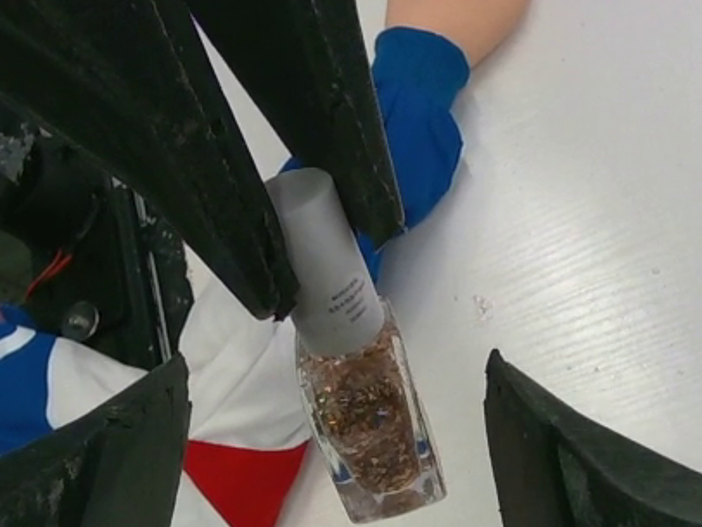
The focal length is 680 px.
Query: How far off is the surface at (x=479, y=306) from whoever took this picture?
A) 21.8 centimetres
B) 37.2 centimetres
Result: B) 37.2 centimetres
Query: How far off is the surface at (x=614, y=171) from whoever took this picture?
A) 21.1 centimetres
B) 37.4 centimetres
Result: B) 37.4 centimetres
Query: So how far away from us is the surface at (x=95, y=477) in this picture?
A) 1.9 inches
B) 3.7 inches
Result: B) 3.7 inches
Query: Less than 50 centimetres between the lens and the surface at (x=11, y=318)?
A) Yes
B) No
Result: A) Yes
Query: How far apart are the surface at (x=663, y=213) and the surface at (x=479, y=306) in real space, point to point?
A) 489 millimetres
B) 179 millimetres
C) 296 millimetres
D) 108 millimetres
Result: D) 108 millimetres
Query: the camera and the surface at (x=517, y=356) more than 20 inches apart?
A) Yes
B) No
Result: B) No
